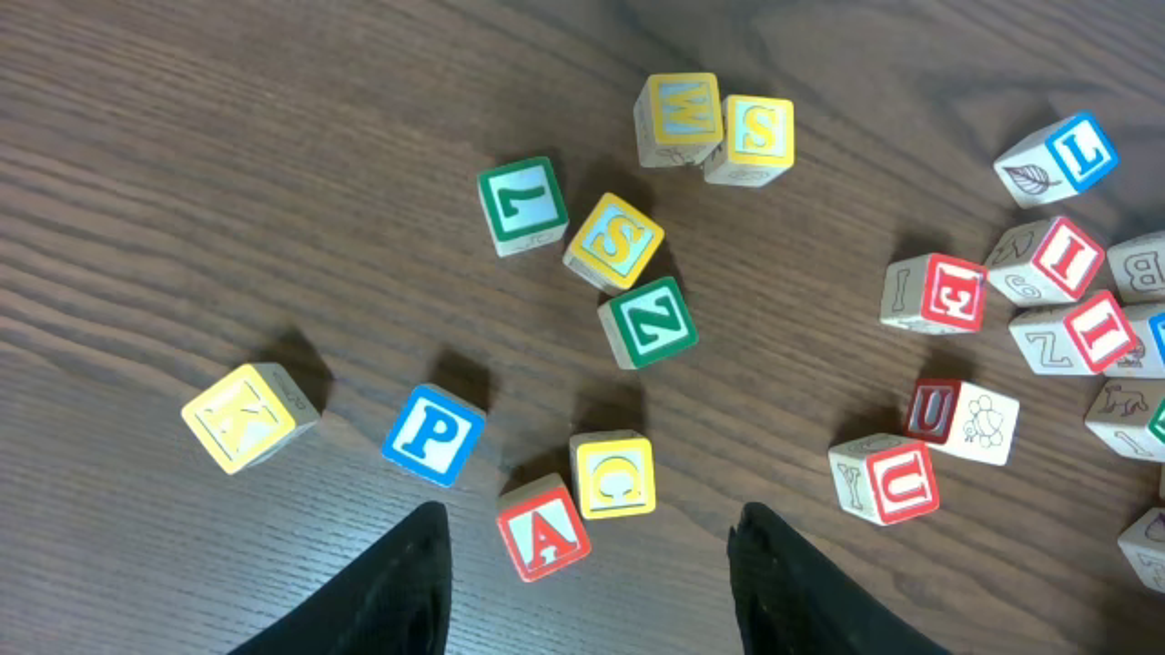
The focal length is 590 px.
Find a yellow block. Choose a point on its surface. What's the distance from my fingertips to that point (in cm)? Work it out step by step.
Where the fingertips would meet: pixel (581, 537), depth ≈ 9.5 cm
Yellow block: pixel (612, 475), depth ≈ 23.3 cm
Forward = object depth - fingertip depth = 23.3 - 9.5 = 13.8 cm
Right of the fingertips ≈ 1.1 cm
Down from the fingertips ≈ 2.5 cm
Total distance = √(forward² + right² + down²) = √(13.8² + 1.1² + 2.5²) = 14.1 cm
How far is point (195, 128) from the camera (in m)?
0.249
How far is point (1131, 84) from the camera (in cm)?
31.5
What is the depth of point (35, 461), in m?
0.232
